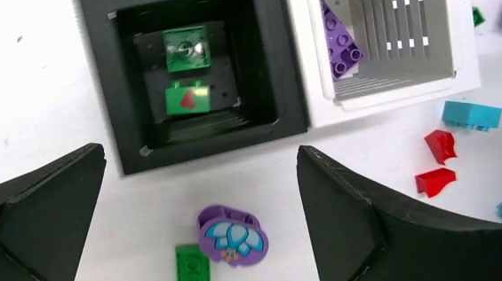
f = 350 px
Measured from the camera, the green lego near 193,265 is 33 centimetres away.
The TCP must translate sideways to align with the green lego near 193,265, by 1 centimetre to the left.
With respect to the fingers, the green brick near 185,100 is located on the left.
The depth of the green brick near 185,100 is 26 centimetres.
